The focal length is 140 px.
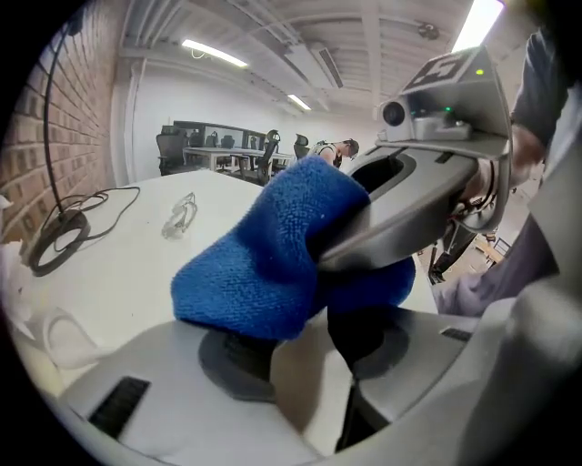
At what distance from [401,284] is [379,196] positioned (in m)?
0.062

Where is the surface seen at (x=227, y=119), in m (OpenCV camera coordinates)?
(-2.043, -2.926, 2.894)

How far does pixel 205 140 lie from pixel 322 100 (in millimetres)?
3852

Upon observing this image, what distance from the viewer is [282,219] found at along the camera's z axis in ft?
0.204

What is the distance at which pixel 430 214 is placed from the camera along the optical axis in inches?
2.07

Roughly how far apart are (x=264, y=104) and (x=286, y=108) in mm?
904

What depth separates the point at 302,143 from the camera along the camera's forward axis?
1957 mm

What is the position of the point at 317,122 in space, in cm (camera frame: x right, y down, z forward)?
(50.8, -355.4, 399.1)

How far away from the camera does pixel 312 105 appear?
3.753 m

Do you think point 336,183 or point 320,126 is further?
point 320,126

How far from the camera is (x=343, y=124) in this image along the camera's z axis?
12.571 feet

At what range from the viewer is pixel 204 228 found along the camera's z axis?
0.596 feet

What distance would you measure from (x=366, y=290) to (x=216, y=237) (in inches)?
7.44

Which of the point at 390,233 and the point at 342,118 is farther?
the point at 342,118

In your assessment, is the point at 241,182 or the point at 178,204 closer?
the point at 178,204

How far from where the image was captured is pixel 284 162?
3658mm

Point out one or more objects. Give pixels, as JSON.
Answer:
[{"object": "cloth", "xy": [264, 264]}]

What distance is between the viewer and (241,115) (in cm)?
310.3
